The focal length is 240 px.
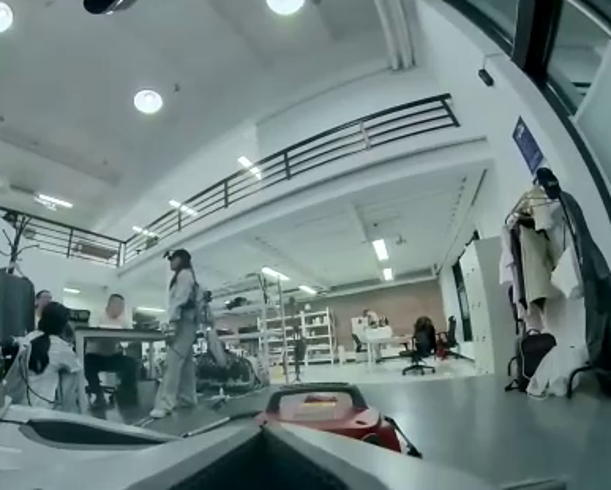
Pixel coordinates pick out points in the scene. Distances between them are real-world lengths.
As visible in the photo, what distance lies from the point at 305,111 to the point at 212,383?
4.614 metres

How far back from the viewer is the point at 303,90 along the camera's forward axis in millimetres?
4205

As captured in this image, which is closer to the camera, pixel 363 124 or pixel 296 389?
pixel 296 389

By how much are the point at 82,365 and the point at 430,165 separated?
400.5 cm

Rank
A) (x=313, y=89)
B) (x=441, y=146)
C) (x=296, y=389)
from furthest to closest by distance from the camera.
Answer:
(x=313, y=89) → (x=441, y=146) → (x=296, y=389)

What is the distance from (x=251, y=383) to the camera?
7.888 feet

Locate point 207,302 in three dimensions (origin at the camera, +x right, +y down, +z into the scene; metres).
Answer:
(-0.922, 0.523, 2.069)

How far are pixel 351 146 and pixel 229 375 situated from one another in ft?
11.686

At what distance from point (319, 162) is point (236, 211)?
1.476m

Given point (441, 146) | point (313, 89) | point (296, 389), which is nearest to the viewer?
point (296, 389)

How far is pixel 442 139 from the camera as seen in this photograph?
9.410ft

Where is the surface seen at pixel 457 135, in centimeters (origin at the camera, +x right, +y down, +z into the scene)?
(190.8, -144.2, 284.3)

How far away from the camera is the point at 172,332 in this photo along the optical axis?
174.0cm

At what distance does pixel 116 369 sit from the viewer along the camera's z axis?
1.764 m

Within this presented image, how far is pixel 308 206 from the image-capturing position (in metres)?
3.231

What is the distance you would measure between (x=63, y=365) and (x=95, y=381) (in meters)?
1.142

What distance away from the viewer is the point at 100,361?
1669 mm

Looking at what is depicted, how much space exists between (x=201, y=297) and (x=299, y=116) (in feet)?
12.103

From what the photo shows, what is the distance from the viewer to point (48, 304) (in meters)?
0.944

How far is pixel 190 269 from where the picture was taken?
82.05 inches

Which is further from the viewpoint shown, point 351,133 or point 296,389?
point 351,133

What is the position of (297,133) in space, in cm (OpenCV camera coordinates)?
(-9.8, -191.8, 411.0)
